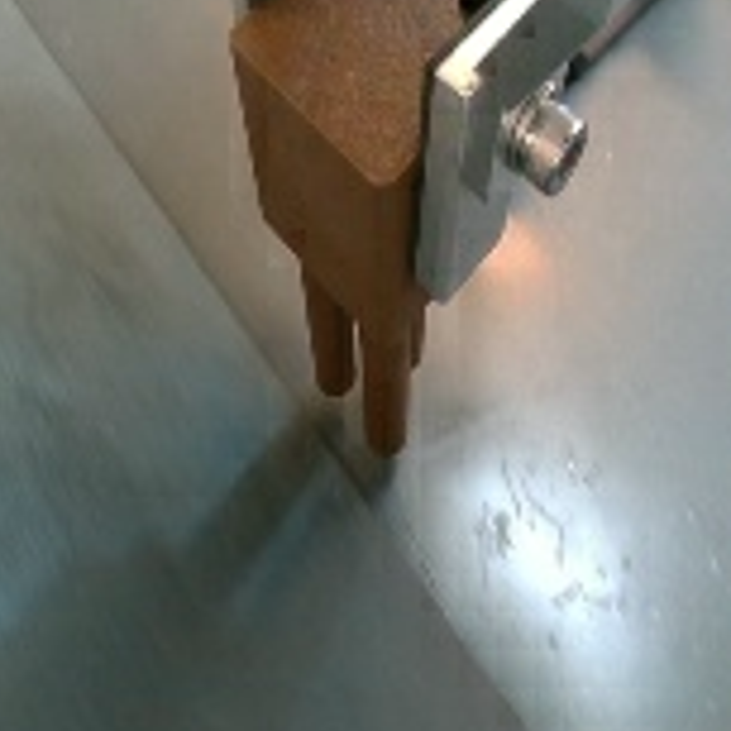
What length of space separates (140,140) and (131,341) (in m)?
0.10

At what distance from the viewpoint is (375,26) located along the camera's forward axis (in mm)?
129

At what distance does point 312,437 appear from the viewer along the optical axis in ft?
0.69

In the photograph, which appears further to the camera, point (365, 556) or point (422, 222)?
point (365, 556)

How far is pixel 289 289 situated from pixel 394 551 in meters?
0.08

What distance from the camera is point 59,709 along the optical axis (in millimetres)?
115

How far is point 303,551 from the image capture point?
6.84 inches

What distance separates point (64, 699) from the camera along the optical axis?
4.59 inches

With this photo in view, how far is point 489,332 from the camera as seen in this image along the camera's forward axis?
0.24 metres

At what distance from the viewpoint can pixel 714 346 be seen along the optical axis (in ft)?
0.77

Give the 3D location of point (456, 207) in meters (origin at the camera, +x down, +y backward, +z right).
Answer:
(-0.019, -0.119, 0.014)

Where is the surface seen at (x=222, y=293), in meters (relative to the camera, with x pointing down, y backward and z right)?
(-0.017, -0.238, -0.046)

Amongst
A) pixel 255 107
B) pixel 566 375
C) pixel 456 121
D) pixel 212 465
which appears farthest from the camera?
pixel 566 375

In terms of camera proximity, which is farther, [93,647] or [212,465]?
[212,465]

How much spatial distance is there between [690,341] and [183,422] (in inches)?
6.16

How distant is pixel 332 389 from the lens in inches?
7.78

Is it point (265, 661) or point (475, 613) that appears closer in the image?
point (265, 661)

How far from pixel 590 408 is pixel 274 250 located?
0.347 ft

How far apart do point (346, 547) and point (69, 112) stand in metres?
0.14

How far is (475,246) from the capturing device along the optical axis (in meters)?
0.13

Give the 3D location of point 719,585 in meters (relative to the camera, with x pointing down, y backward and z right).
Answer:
(0.044, -0.208, 0.095)

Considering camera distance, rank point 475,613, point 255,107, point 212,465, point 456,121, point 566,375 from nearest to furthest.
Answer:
point 456,121, point 255,107, point 212,465, point 475,613, point 566,375

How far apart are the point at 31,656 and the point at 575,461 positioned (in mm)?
154
